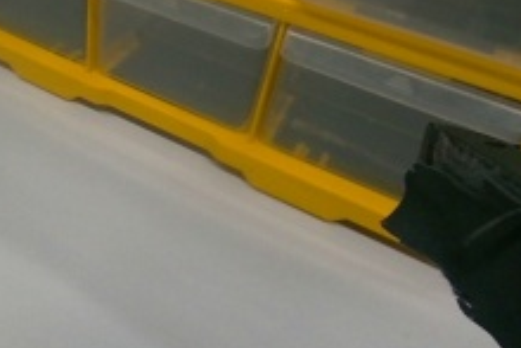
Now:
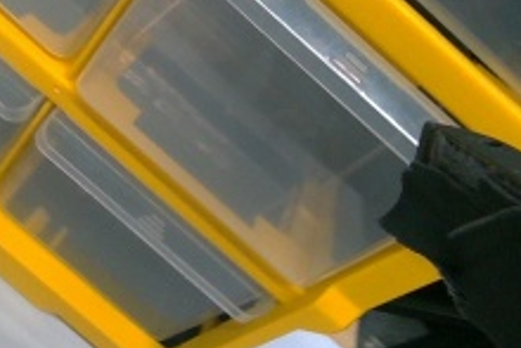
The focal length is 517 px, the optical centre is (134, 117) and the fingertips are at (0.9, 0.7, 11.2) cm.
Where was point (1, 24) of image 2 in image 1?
out of view
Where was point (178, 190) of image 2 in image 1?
[412, 45]
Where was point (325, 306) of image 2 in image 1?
out of view
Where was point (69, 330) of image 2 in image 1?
[357, 233]
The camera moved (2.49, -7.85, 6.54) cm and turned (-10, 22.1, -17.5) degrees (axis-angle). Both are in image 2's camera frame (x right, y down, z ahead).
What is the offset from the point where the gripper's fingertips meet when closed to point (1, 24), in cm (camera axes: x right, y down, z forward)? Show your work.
Same point in image 1: out of view, so can't triangulate
Depth by eye: about 19.2 cm
Right of the camera = (x - centre x) * depth / focal length = (1 - 134) * 19.2 / 517 = -4.9 cm
Down from the camera = (y - centre y) * depth / focal length = (24 - 117) * 19.2 / 517 = -3.5 cm
Offset = (right, down, depth) - fingertips = (-4.9, -3.5, 19.2) - (0.9, 0.7, 11.2) = (-5.8, -4.2, 8.0) cm
Between the fingers? no
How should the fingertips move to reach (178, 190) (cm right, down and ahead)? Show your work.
Same point in image 1: (412, 45)
Lens distortion: small
With the camera's turn undone = (412, 45) rotated by (10, -22.1, 17.5) degrees = (216, 16)
Shift in y = 16 - 190 = -174 px
Pixels from centre = 16 - 117 = -101 px
Depth = (focal length * move down - pixels from centre * move ahead) / shift = (517 * (-7.85) - (-101) * 6.54) / (-174) = (-4058.45 - (-660.54)) / (-174) = -3397.91 / (-174) = 19.5 cm
Right of the camera = (x - centre x) * depth / focal length = (178 - 134) * 19.5 / 517 = 1.7 cm
Down from the camera = (y - centre y) * depth / focal length = (190 - 117) * 19.5 / 517 = 2.8 cm
Offset = (right, down, depth) - fingertips = (1.7, 2.8, 19.5) - (0.9, 0.7, 11.2) = (0.8, 2.1, 8.3) cm
Between the fingers? no
